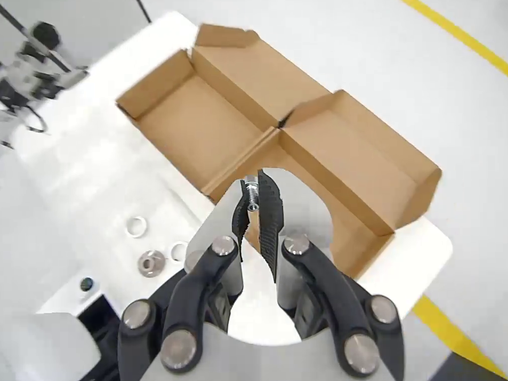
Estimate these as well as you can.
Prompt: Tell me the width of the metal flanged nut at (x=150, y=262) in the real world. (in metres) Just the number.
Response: 0.053

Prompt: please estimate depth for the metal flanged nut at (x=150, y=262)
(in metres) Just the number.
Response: 0.496

